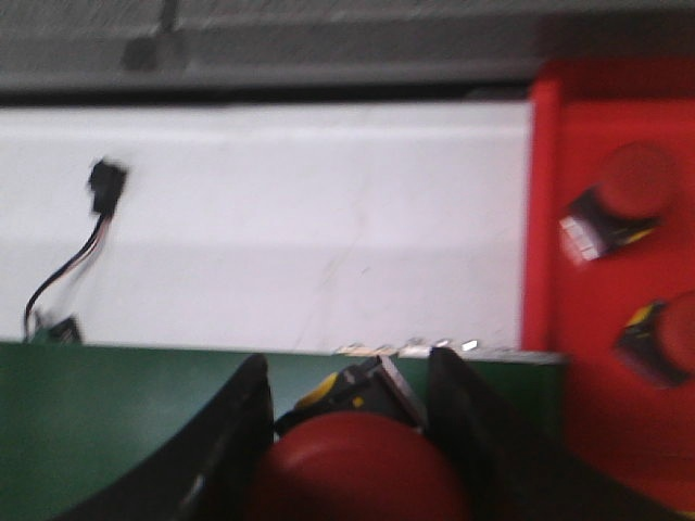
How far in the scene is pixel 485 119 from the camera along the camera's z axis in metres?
0.357

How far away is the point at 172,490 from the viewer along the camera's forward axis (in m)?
0.067

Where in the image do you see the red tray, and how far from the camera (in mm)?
(543,217), 306 mm

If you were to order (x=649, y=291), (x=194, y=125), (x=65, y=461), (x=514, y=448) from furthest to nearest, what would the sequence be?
(x=194, y=125), (x=649, y=291), (x=65, y=461), (x=514, y=448)

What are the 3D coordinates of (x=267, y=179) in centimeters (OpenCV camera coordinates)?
(-5.4, -4.8, 37.5)

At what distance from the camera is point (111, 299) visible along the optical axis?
370mm

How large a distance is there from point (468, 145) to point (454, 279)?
0.091m

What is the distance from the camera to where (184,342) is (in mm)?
352

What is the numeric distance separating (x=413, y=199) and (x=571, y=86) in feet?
0.385

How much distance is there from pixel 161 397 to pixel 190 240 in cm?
12.8

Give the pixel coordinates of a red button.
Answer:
(358, 469)

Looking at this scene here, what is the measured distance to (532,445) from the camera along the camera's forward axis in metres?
0.075

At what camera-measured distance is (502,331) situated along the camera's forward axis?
31.9cm

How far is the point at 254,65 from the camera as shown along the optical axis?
0.331 metres

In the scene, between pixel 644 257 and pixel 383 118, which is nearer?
pixel 644 257

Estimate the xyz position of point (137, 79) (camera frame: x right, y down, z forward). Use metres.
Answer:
(-0.146, -0.119, 0.381)

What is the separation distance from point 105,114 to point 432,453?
40.3 centimetres

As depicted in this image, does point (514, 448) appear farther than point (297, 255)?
No

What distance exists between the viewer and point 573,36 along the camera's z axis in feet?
0.924
